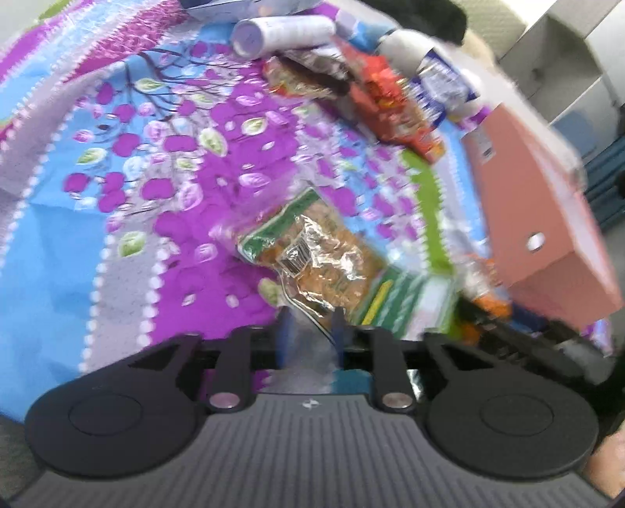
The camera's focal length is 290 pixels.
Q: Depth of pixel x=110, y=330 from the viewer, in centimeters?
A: 13.5 cm
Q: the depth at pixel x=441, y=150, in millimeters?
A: 400 mm
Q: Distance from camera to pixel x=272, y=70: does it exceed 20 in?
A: No
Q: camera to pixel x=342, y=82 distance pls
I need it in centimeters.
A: 33.0 cm
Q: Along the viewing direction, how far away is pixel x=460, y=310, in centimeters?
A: 23.4 cm
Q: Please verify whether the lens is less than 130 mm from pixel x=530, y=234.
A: No
